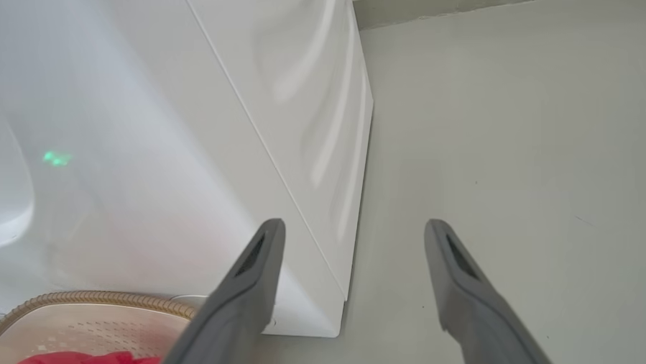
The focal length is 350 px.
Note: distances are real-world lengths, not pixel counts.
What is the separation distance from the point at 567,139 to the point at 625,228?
6.85 inches

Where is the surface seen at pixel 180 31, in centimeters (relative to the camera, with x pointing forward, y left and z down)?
(17.8, 6.9, -7.3)

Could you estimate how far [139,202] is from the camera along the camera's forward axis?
0.757 ft

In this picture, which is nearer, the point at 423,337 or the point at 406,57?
the point at 423,337

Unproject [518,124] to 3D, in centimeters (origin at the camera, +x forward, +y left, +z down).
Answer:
(57.6, -32.9, -9.7)

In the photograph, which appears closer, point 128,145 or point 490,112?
point 128,145

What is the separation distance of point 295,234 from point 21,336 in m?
0.355

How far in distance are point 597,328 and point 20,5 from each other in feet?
1.657

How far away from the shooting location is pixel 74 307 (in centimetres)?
38.6

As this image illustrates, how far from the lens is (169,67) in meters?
0.169

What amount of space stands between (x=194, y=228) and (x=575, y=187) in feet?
1.605

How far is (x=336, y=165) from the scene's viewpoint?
1.391 feet

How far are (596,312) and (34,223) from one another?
0.535 metres

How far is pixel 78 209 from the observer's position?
248mm

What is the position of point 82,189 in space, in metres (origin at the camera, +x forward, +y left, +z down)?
(0.229, 0.152, 0.005)

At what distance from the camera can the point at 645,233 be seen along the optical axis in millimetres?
393

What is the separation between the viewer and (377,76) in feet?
2.595

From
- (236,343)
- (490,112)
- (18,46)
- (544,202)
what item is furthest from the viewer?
(490,112)

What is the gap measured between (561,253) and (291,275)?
0.342m

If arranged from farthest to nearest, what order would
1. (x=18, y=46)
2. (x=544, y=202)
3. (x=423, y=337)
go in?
(x=544, y=202)
(x=423, y=337)
(x=18, y=46)

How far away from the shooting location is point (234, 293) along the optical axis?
3.14 inches

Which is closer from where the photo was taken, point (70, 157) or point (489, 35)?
point (70, 157)

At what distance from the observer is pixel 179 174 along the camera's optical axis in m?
0.202
